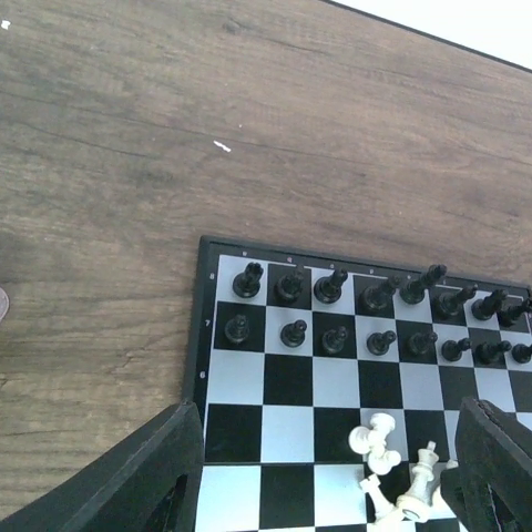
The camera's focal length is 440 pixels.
[request] Checking alignment with the board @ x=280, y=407: does the arm go left or right?
[reply] left
[request] Along the line the hand is pointing, how far ahead of the fingertips does the board lie, in inches? A rough figure will do. Leave out the unit.
[reply] 5
